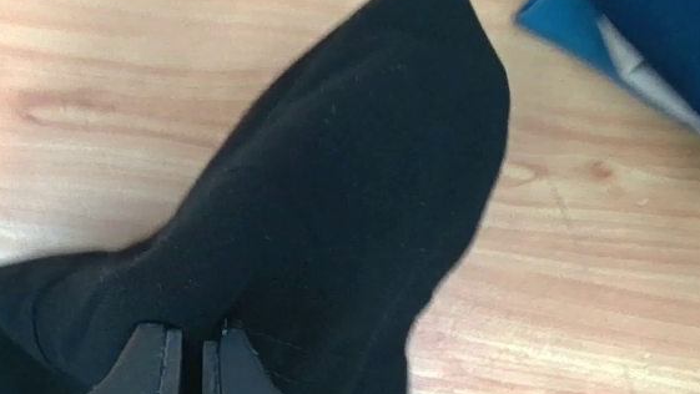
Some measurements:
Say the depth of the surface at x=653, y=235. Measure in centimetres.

41.8 cm

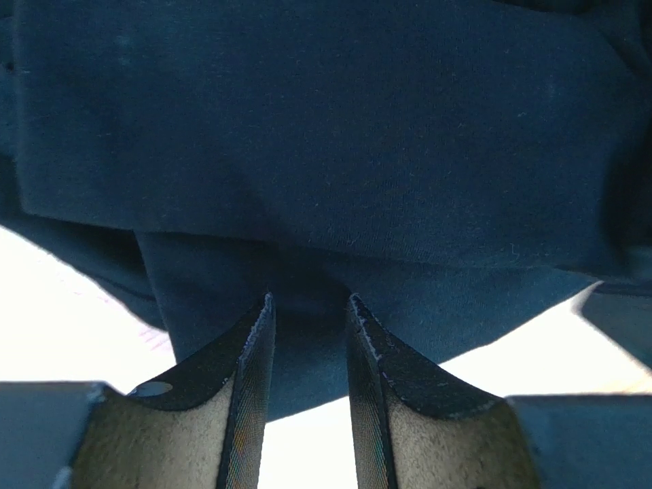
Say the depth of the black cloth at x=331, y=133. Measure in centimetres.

12.1 cm

